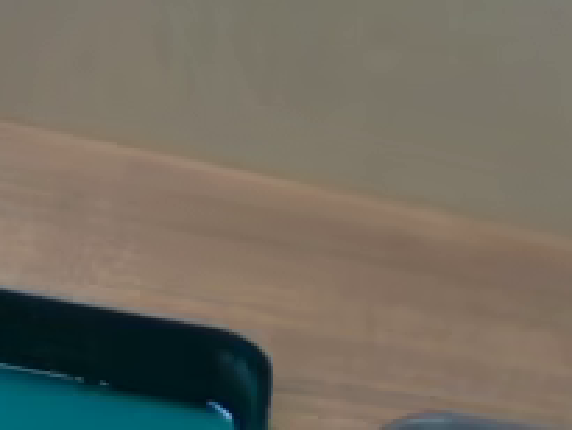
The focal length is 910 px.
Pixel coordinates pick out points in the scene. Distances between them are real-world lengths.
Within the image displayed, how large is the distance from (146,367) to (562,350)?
244 mm

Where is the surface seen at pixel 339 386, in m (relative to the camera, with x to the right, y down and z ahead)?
(0.026, 0.083, 0.434)

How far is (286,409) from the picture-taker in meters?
0.411

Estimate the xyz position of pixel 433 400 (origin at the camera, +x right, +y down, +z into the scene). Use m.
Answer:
(0.073, 0.091, 0.438)

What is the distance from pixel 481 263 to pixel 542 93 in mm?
119

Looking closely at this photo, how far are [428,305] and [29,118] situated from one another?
0.968 feet

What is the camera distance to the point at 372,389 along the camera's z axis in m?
0.437

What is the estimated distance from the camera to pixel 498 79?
1.922ft

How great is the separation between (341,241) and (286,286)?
7.0 cm

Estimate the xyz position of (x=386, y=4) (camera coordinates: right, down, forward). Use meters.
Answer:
(0.063, -0.130, 0.566)

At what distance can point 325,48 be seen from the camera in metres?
0.582

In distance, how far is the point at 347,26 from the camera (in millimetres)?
574

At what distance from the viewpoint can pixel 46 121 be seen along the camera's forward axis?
61.5 centimetres

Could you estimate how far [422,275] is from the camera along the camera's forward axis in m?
0.547

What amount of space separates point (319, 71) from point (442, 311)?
0.585ft

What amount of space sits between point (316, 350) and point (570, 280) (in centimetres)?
20.8

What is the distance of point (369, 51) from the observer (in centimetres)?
58.1

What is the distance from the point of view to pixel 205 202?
1.880 feet
